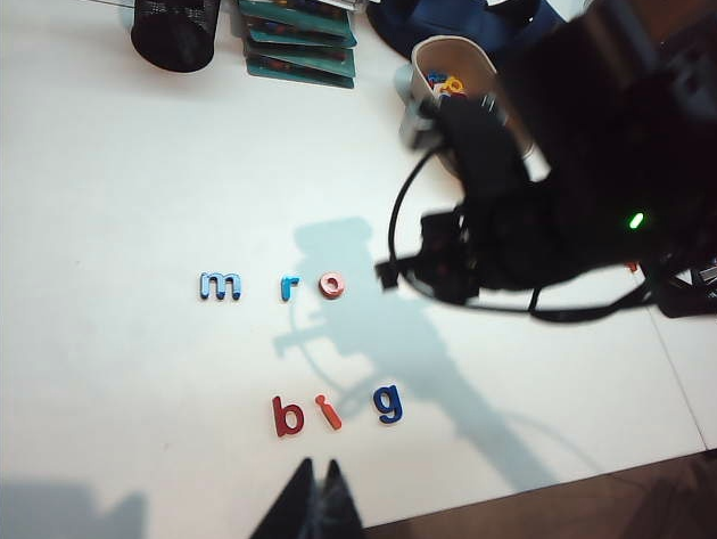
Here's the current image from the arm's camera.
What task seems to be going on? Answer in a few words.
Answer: spelling words with toy letters
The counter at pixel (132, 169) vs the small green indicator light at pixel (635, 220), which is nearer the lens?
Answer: the small green indicator light
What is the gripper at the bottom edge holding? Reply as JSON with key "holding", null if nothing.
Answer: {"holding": null}
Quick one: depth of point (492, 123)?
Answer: 11.9 inches
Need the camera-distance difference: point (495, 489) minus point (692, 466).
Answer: -39.4 inches
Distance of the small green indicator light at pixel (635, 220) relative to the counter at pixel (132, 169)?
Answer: 16.8 inches
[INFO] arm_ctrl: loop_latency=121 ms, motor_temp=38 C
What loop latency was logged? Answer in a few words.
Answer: 121 ms
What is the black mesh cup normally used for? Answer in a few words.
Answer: holding pens and pencils
